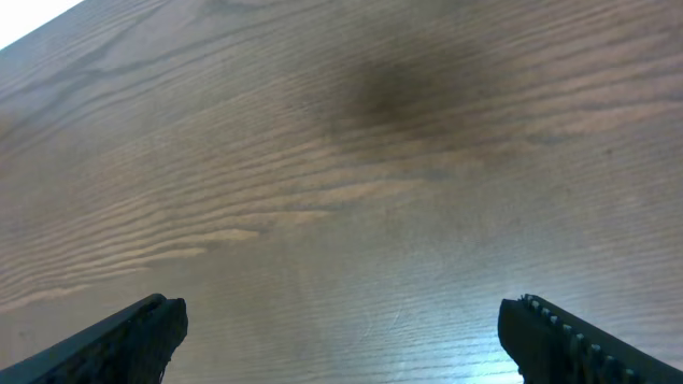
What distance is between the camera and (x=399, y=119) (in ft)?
0.971

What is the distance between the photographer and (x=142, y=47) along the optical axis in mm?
398

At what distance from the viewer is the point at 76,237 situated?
397mm

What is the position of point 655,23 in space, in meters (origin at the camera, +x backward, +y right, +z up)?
(-0.245, 0.224, 0.120)

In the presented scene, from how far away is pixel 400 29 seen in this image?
0.304 meters

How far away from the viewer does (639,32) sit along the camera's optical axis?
0.248 m

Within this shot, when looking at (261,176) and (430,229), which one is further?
(261,176)

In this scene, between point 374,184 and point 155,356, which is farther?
point 374,184

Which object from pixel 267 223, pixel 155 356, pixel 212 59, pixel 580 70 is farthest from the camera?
pixel 212 59

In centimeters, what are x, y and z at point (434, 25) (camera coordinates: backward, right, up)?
(-29.6, 7.9, 14.2)

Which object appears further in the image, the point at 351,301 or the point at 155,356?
the point at 351,301

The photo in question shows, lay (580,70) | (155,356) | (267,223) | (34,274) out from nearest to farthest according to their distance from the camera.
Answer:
(155,356)
(580,70)
(267,223)
(34,274)

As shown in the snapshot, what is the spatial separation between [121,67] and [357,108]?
29.6cm

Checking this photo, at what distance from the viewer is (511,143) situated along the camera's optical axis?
0.267 m

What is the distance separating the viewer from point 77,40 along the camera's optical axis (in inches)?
17.05

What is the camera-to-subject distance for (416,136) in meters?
0.290

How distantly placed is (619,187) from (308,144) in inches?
9.54

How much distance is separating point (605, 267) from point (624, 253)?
0.016m

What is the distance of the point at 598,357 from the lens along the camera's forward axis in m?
0.064

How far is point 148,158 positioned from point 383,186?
25.9 cm

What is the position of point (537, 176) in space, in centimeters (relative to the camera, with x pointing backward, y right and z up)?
(-25.9, 14.6, 1.1)

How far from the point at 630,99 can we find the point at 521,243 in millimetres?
128

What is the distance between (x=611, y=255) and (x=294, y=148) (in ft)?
0.855
